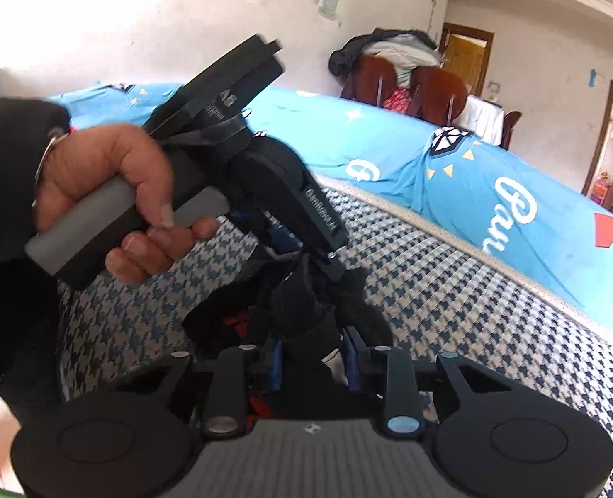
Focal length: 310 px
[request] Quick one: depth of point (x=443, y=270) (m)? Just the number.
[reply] 0.392
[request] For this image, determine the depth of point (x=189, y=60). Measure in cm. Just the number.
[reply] 112.1
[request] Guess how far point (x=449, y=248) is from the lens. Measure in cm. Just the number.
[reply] 45.2
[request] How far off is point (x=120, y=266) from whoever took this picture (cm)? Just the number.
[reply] 14.7
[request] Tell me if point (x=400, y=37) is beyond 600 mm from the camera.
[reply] yes
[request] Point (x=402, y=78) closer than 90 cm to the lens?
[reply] no
